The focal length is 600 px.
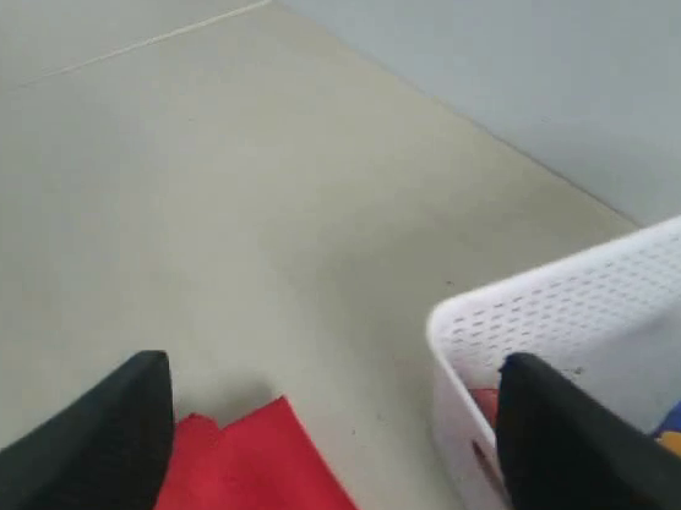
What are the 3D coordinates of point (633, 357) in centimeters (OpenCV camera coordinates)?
(15.8, 5.5, 33.2)

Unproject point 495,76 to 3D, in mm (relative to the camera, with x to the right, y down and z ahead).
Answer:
(113, -131, 440)

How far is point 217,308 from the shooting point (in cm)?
35.9

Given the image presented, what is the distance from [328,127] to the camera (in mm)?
479

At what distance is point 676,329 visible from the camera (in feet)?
1.126

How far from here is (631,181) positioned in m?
0.393

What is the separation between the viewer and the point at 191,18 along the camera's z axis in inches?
23.78

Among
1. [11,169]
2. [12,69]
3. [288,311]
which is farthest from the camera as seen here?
[12,69]

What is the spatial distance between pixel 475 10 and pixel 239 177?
20.6 cm

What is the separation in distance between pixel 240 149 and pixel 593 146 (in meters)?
0.252

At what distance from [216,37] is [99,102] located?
137 mm

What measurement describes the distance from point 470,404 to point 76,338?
23.2 cm

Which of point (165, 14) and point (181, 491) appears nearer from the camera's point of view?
point (181, 491)

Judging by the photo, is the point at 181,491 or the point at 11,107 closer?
the point at 181,491

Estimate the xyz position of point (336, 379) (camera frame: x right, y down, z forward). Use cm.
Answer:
(-0.2, 6.7, 32.8)

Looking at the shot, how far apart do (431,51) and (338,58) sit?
4.09 inches

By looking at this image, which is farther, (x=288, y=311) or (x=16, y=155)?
(x=16, y=155)

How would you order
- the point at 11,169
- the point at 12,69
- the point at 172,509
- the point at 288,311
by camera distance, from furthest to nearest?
the point at 12,69
the point at 11,169
the point at 288,311
the point at 172,509

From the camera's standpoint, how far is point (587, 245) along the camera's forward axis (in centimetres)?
39.2

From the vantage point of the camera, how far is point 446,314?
0.823ft

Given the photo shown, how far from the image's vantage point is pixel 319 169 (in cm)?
44.5

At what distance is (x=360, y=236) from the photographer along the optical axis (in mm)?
398

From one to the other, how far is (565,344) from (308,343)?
137 mm
